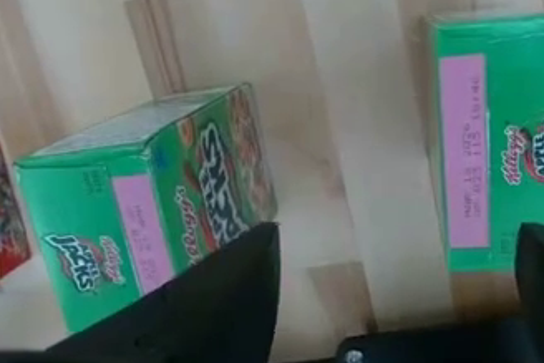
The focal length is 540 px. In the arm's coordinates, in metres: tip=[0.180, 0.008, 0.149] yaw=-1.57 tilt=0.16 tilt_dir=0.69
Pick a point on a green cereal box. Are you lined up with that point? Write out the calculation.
Green cereal box: at (148, 188)
Where the gripper would land: (407, 116)
Offset right in the image ≈ -0.076 m
Offset up in the image ≈ -0.003 m
Image right, in the arm's axes = (cos(yaw), sin(yaw)) = (cos(-1.57), sin(-1.57)) = (0.001, -1.000)
Image up, in the arm's axes = (-sin(yaw), cos(yaw)) = (1.000, 0.001)
Move = offset right × image right + offset up × image up = -0.076 × (0.001, -1.000) + (-0.003) × (1.000, 0.001) = (-0.003, 0.076) m
Goal = tip + move = (0.180, 0.008) + (-0.003, 0.076) = (0.177, 0.084) m
Length of the move = √((-0.003)² + 0.076²) = 0.076 m
Lined up (within 0.02 m)? 0.076 ≥ 0.02, so no
